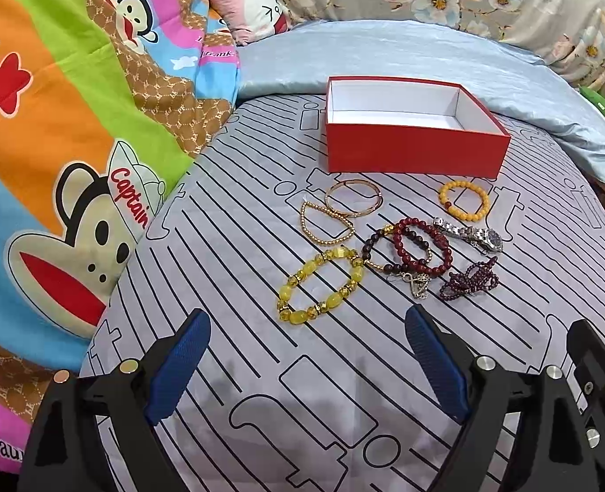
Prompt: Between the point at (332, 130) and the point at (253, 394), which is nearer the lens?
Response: point at (253, 394)

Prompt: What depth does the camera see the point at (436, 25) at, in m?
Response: 0.78

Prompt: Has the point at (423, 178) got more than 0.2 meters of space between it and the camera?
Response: Yes.

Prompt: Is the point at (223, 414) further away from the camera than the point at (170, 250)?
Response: No.

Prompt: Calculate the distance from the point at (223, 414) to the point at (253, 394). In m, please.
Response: 0.03

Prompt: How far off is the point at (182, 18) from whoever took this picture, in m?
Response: 0.49

